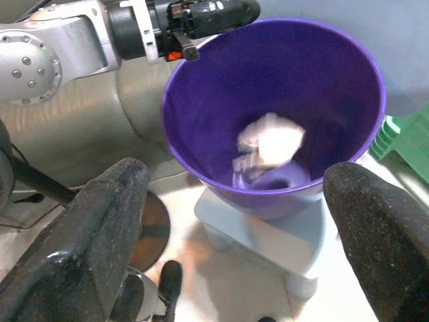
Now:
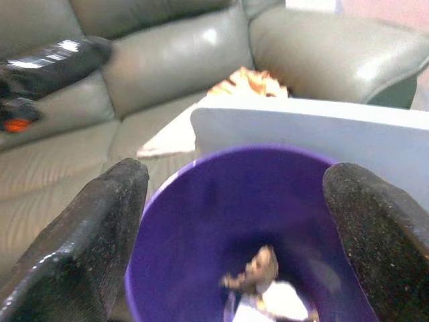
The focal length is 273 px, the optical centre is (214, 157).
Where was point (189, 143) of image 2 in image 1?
hidden
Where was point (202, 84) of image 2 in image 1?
out of view
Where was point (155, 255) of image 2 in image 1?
[182, 109]
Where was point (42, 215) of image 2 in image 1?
[68, 87]
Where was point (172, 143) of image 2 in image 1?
hidden
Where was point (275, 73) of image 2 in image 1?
out of view
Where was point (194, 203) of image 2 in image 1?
[213, 69]
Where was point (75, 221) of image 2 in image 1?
on the gripper
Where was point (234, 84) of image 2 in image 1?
out of view
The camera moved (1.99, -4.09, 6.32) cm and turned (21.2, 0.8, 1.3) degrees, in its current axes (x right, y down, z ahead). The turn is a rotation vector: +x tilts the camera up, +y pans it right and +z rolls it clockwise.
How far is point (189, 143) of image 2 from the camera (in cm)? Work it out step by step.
Same point in image 1: hidden, so can't triangulate
Depth by eye: about 71.0 cm
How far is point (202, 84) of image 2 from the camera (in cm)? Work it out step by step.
Same point in image 1: out of view, so can't triangulate
Depth by eye: about 91.5 cm
